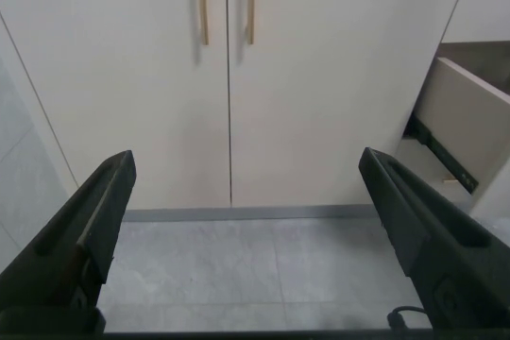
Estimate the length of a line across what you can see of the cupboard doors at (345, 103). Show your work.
Real size ≈ 40.8 cm
Edge pixels: (229, 103), (414, 103)
Apparent size = 414 - 229 = 185 px
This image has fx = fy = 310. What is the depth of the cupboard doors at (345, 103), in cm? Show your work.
Distance from the camera = focal length · real size / apparent size = 310 · 40.8 / 185 = 68.4 cm
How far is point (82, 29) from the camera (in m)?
0.572
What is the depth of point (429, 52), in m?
0.601
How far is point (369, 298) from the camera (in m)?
0.807
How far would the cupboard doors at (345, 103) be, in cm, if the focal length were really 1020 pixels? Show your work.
Distance from the camera = focal length · real size / apparent size = 1020 · 40.8 / 185 = 225.0 cm
